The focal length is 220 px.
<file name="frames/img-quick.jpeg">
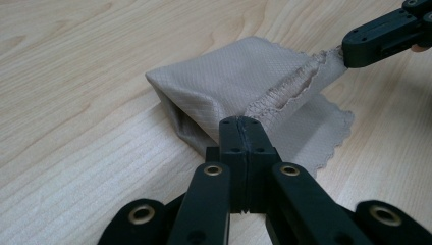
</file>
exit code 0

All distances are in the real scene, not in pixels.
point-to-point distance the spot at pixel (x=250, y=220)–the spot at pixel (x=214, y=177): 8.3 cm
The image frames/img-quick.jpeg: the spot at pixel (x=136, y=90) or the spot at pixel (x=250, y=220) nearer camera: The spot at pixel (x=250, y=220)
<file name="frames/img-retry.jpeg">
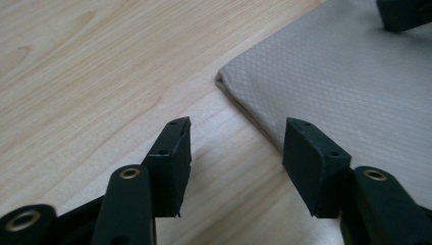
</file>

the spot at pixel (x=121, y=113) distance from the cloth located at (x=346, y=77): 13.2 cm
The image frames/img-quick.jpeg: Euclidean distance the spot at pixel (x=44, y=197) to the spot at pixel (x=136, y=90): 9.1 cm
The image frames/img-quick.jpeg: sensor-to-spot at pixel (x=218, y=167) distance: 7.4 cm
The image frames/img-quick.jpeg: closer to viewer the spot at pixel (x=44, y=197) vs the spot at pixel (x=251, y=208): The spot at pixel (x=251, y=208)
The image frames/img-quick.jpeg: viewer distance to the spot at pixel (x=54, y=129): 14.7 cm
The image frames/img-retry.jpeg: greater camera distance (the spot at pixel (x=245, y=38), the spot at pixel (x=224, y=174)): The spot at pixel (x=245, y=38)
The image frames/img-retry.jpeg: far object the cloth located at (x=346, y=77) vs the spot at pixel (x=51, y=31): The spot at pixel (x=51, y=31)
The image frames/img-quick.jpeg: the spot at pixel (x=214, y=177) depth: 6.9 cm
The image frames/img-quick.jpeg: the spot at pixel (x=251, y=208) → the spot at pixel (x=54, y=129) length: 14.1 cm
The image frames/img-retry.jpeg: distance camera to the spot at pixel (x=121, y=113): 12.6 cm
